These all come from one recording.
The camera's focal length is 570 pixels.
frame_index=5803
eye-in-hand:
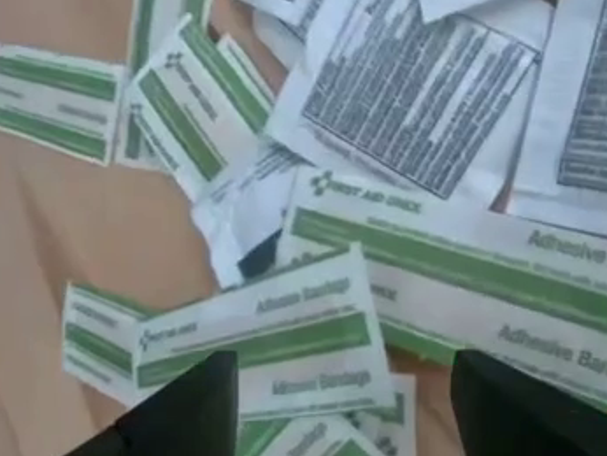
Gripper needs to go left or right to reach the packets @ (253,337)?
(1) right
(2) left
(2) left

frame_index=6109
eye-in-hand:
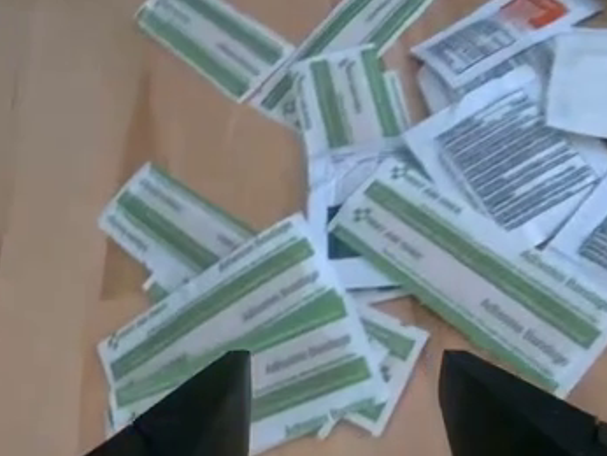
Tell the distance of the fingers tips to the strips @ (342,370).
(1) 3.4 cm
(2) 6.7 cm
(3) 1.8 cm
(2) 6.7 cm

